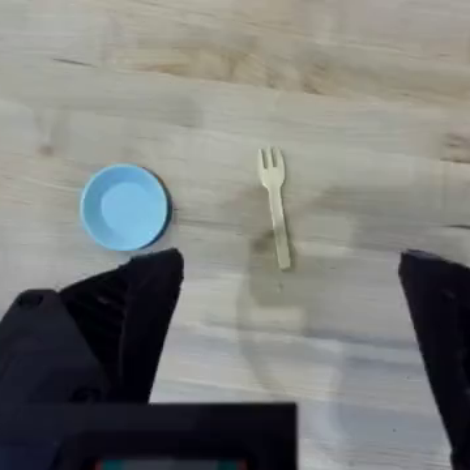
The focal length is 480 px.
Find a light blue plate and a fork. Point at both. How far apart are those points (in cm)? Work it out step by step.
Light blue plate: at (124, 201), depth ≈ 43.7 cm
Fork: at (273, 167), depth ≈ 43.8 cm
Offset in the image plane ≈ 14.0 cm
Depth offset = 43.8 - 43.7 = 0.1 cm
Total distance = √(offset in the image plane² + depth offset²) = √(14.0² + 0.1²) = 14.0 cm
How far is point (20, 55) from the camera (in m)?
0.439
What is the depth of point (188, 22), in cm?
44.0
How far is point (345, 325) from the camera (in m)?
0.445
